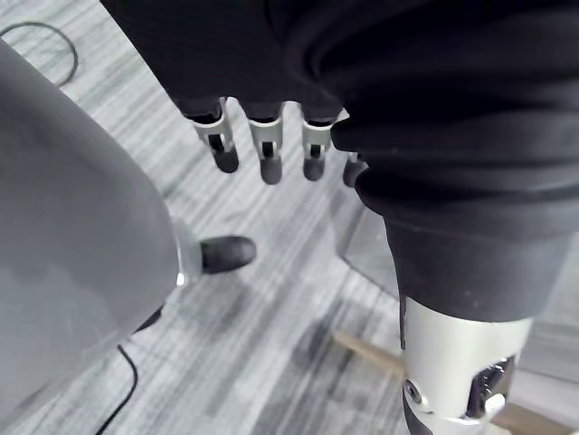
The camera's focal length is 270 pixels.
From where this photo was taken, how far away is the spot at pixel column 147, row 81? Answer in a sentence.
The spot at pixel column 147, row 81 lies at roughly 54.9 cm from the camera.

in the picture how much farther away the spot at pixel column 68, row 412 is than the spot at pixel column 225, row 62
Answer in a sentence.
Subtracting the depth of the spot at pixel column 225, row 62 from that of the spot at pixel column 68, row 412 gives 34.9 cm.

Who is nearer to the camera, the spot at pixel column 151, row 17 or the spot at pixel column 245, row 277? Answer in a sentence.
Measured from the camera, the closer of the spot at pixel column 151, row 17 and the spot at pixel column 245, row 277 is the spot at pixel column 151, row 17.

